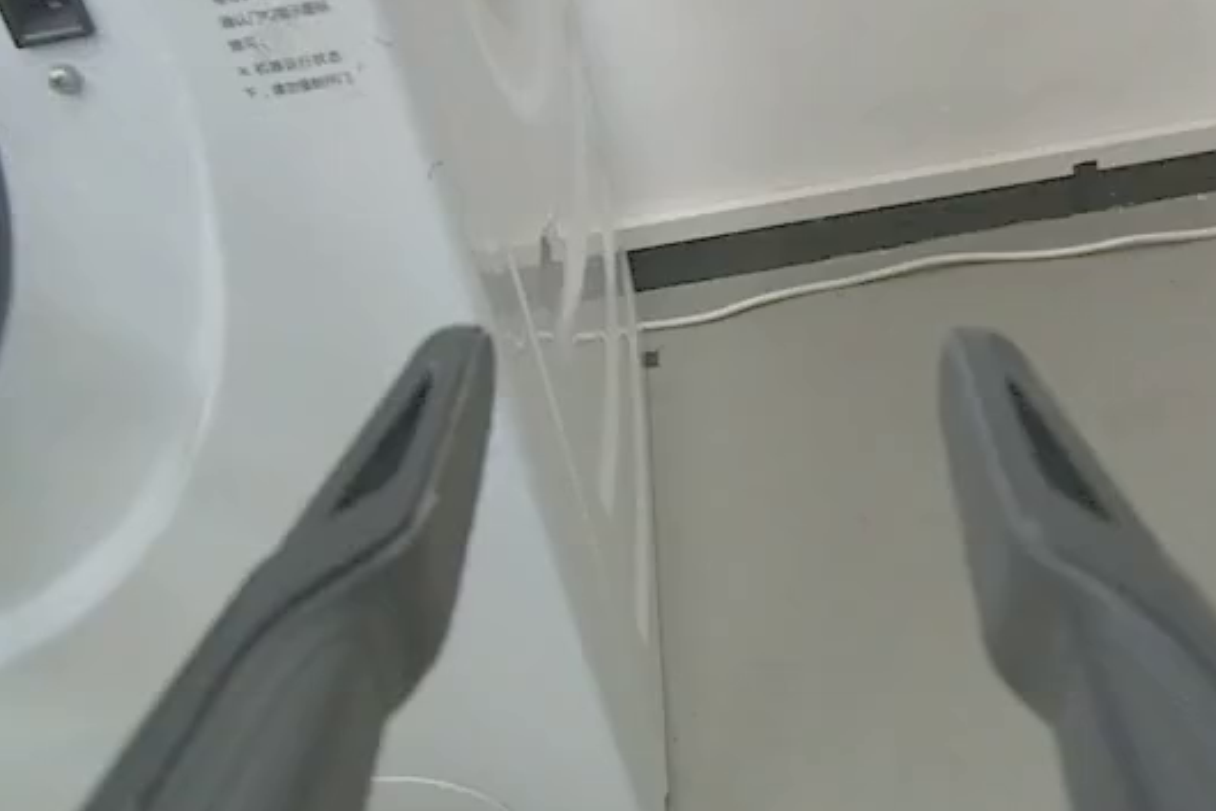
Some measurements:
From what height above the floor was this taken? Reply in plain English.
It's 56.8 cm up.

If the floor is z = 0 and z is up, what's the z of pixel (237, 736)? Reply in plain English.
Its height is 51.2 cm.

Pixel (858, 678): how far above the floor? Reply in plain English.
It's 0.0 cm up.

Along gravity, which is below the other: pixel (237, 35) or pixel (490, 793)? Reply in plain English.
Pixel (490, 793) is lower.

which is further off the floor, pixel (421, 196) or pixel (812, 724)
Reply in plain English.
Pixel (421, 196) is higher.

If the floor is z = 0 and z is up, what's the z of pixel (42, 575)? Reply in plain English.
It's 28.2 cm up.

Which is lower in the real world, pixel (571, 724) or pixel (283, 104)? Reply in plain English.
Pixel (571, 724) is lower.

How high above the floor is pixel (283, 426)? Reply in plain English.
It's 34.5 cm up.

